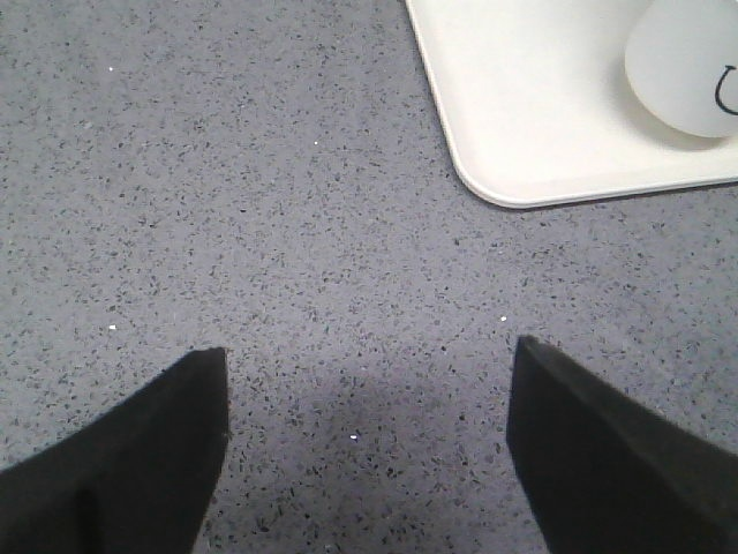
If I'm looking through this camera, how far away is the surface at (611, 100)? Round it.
approximately 35 cm
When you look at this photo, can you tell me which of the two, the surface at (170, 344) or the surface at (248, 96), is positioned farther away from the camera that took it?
the surface at (248, 96)
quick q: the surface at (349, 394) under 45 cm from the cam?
yes
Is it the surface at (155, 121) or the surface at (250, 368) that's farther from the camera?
the surface at (155, 121)
